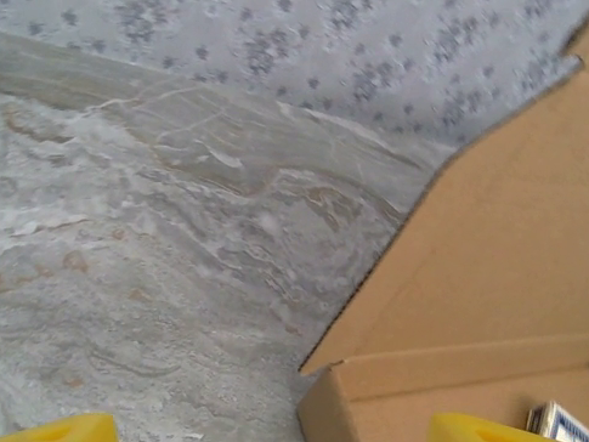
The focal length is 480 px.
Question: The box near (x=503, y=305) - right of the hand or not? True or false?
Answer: True.

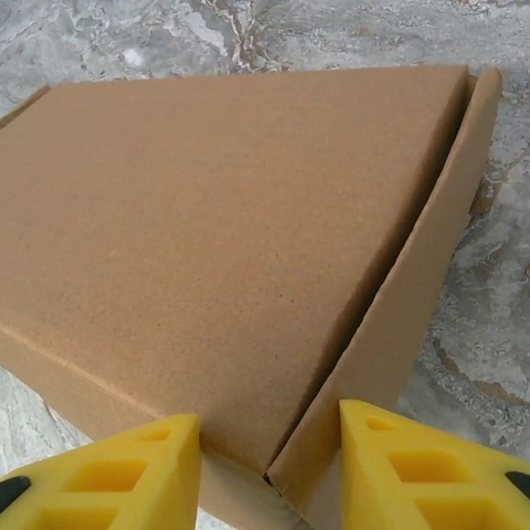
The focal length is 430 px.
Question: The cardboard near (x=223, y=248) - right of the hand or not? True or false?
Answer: False.

